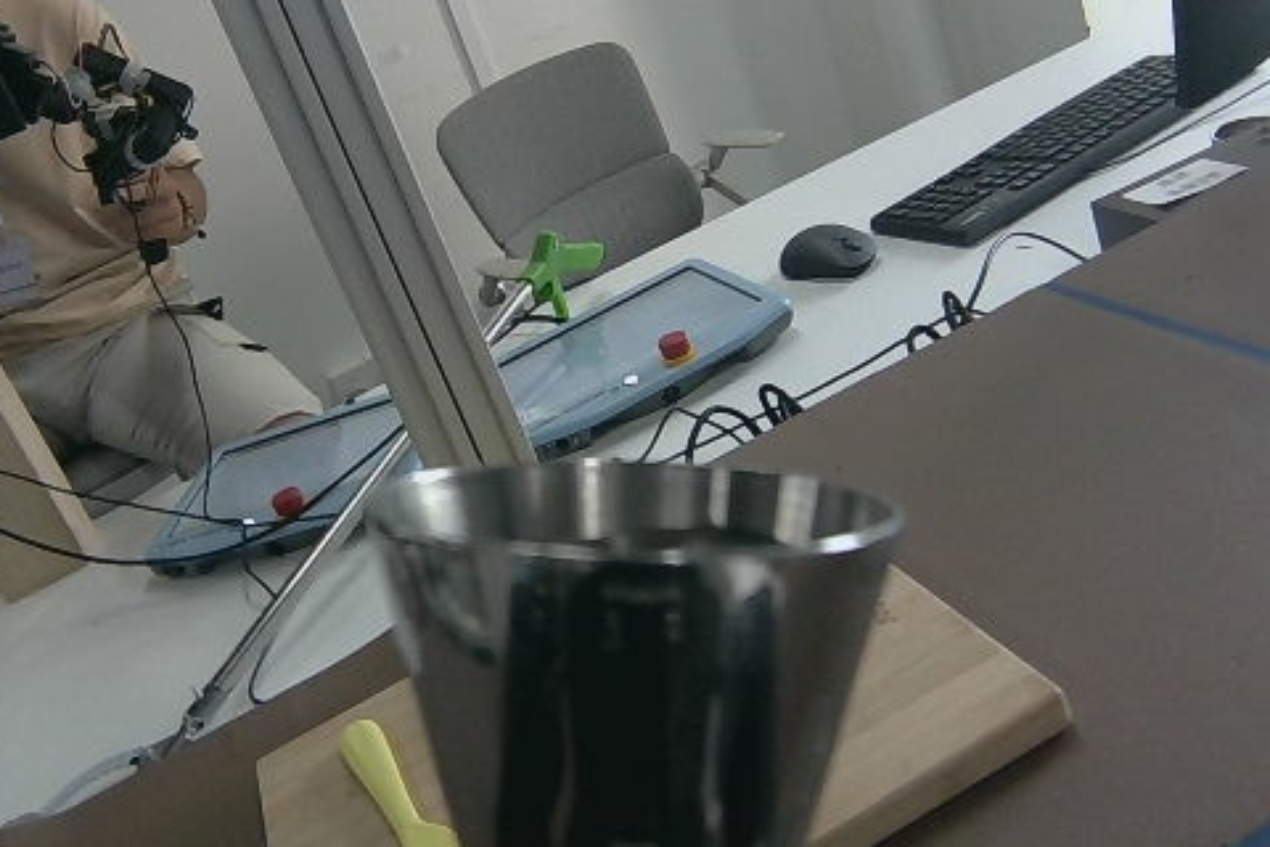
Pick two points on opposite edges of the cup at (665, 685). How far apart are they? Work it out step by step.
Real size ≈ 8.5 cm
Edges: (414, 685), (850, 685)
Size in the image = 850 − 414 = 436 px
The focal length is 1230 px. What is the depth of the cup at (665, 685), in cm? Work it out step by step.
Distance = focal length × real size ÷ size in the image = 1230 × 8.5 ÷ 436 = 24.0 cm
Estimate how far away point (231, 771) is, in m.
0.674
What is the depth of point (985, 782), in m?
0.481
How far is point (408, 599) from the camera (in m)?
0.238
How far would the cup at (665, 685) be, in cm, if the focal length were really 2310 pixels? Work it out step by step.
Distance = focal length × real size ÷ size in the image = 2310 × 8.5 ÷ 436 = 45.0 cm
